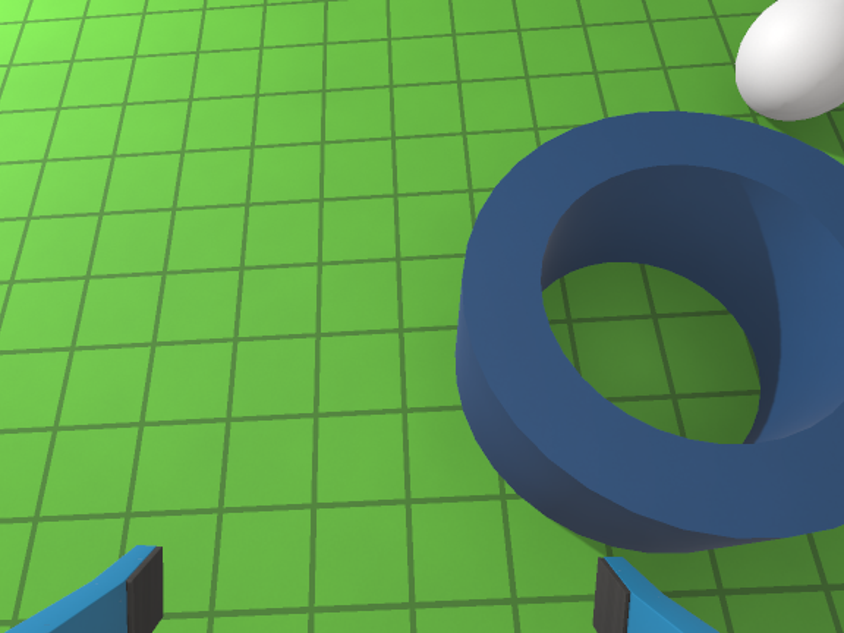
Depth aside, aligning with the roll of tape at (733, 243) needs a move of 104 mm to the right and 84 mm up.
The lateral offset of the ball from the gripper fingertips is 138 mm to the right.
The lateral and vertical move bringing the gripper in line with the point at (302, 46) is 36 mm to the left and 175 mm up.
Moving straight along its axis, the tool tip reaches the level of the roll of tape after 40 mm.
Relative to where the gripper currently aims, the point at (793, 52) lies 135 mm to the right and 148 mm up.
